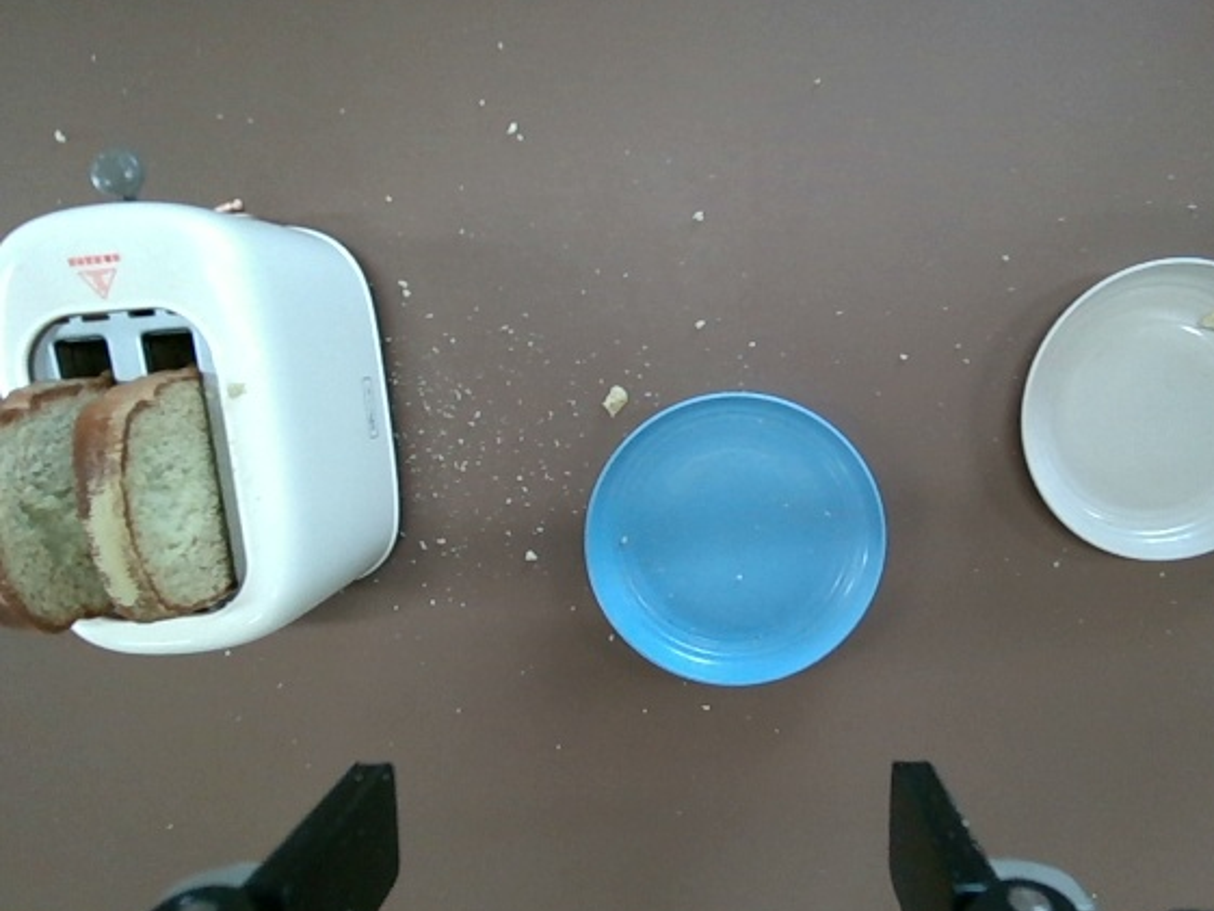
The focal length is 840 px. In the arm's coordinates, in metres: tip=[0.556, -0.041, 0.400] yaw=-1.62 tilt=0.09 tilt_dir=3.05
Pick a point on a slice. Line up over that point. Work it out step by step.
Slice: pixel (152, 509)
Spot straight below the gripper: (686, 452)
Error right in the picture: about -0.233 m
Error up in the picture: about 0.011 m, ignoring height (the point only appears below the landing spot because of the viewpoint)
Picture right, in the arm's axes = (cos(yaw), sin(yaw)) = (cos(-1.62), sin(-1.62)) = (-0.049, -0.999)
Picture up, in the arm's axes = (-sin(yaw), cos(yaw)) = (0.999, -0.049)
Move = error right * picture right + error up * picture up = -0.233 * (-0.049, -0.999) + 0.011 * (0.999, -0.049) = (0.022, 0.232) m
Goal = tip + move = (0.556, -0.041) + (0.022, 0.232) = (0.578, 0.191) m
Length of the move = sqrt(0.022^2 + 0.232^2) = 0.233 m
Already lined up (within 0.02 m)? 0.233 >= 0.02, so no
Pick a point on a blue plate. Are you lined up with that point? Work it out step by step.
Blue plate: pixel (739, 513)
Spot straight below the gripper: (686, 452)
Error right in the picture: about 0.034 m
Error up in the picture: about -0.043 m
Picture right, in the arm's axes = (cos(yaw), sin(yaw)) = (cos(-1.62), sin(-1.62)) = (-0.049, -0.999)
Picture up, in the arm's axes = (-sin(yaw), cos(yaw)) = (0.999, -0.049)
Move = error right * picture right + error up * picture up = 0.034 * (-0.049, -0.999) + (-0.043) * (0.999, -0.049) = (-0.045, -0.032) m
Goal = tip + move = (0.556, -0.041) + (-0.045, -0.032) = (0.511, -0.073) m
Length of the move = sqrt((-0.045)^2 + (-0.032)^2) = 0.055 m
Lined up (within 0.02 m)? 0.055 >= 0.02, so no
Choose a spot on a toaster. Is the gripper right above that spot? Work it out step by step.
Toaster: pixel (126, 291)
Spot straight below the gripper: (686, 452)
Error right in the picture: about -0.259 m
Error up in the picture: about 0.106 m
Picture right, in the arm's axes = (cos(yaw), sin(yaw)) = (cos(-1.62), sin(-1.62)) = (-0.049, -0.999)
Picture up, in the arm's axes = (-sin(yaw), cos(yaw)) = (0.999, -0.049)
Move = error right * picture right + error up * picture up = -0.259 * (-0.049, -0.999) + 0.106 * (0.999, -0.049) = (0.119, 0.254) m
Goal = tip + move = (0.556, -0.041) + (0.119, 0.254) = (0.675, 0.213) m
Length of the move = sqrt(0.119^2 + 0.254^2) = 0.280 m
Lined up (within 0.02 m)? 0.280 >= 0.02, so no
